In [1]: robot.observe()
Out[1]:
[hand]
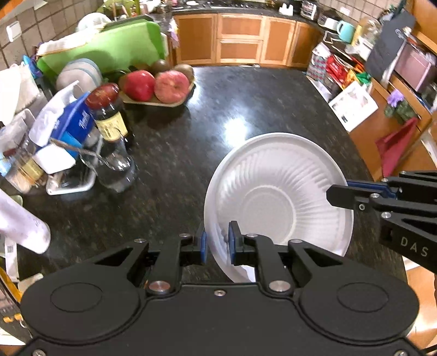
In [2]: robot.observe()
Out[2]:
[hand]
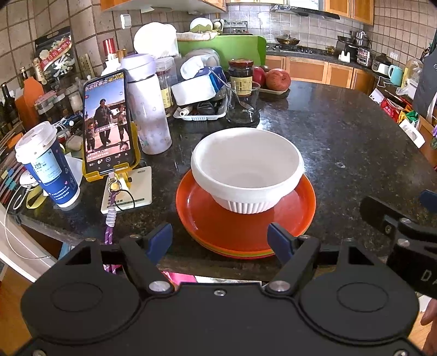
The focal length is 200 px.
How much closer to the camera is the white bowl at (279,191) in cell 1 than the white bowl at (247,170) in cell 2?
9.8cm.
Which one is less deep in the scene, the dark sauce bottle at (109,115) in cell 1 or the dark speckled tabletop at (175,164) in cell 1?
The dark sauce bottle.
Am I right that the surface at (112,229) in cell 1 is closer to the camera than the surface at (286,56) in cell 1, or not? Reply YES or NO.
YES.
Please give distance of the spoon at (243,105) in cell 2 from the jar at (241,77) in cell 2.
8.7cm.
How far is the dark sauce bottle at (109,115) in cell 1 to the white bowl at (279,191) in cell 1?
30.6cm.
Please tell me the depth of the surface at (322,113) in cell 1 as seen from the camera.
48.8cm.
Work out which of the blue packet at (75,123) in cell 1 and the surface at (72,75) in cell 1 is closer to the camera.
The blue packet at (75,123) in cell 1.
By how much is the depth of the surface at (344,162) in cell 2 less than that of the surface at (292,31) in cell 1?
165.9cm.
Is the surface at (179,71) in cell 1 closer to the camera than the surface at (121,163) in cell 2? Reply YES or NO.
NO.
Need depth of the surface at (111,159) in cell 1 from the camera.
32.6cm.
